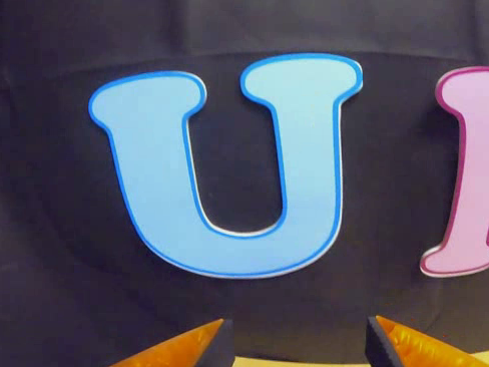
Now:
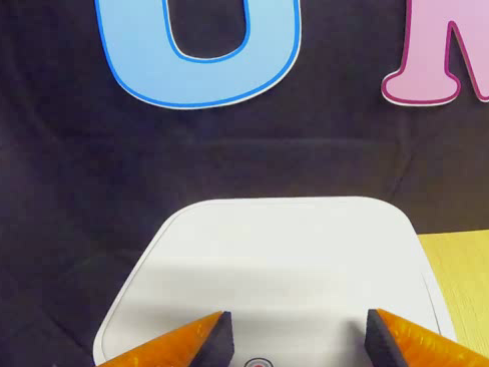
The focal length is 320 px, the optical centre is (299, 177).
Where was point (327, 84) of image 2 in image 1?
[366, 258]
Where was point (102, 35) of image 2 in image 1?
[123, 190]
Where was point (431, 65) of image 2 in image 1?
[473, 238]
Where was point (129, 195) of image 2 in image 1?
[156, 330]
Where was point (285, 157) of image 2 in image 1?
[318, 318]
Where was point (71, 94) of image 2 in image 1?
[93, 235]
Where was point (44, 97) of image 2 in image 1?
[64, 229]
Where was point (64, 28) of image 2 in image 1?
[80, 167]
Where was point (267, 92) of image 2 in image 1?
[303, 268]
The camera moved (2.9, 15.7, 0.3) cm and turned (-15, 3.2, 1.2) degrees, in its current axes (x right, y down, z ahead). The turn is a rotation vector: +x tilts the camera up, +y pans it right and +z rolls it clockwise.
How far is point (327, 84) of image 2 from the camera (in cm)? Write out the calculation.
In image 1: (366, 258)
Lens distortion: too large to triangulate
Depth by eye ≈ 42.8 cm
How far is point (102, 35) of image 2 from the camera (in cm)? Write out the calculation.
In image 1: (123, 190)
Lens distortion: too large to triangulate
Depth by eye ≈ 36.1 cm
